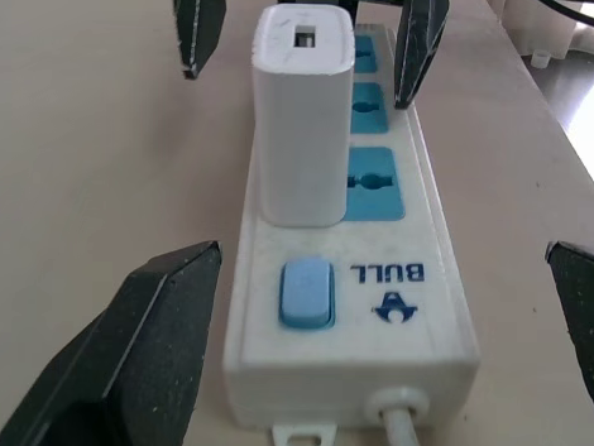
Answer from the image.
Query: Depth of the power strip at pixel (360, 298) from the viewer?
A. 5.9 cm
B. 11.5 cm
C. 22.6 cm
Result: B
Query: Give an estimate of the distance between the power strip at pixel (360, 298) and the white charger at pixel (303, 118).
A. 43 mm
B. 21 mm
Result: A
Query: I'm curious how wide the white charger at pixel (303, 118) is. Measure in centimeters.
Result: 2.1 cm
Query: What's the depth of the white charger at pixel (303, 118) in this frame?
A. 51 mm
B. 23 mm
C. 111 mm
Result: C
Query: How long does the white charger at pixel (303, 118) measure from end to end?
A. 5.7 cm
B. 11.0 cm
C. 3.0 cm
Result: A
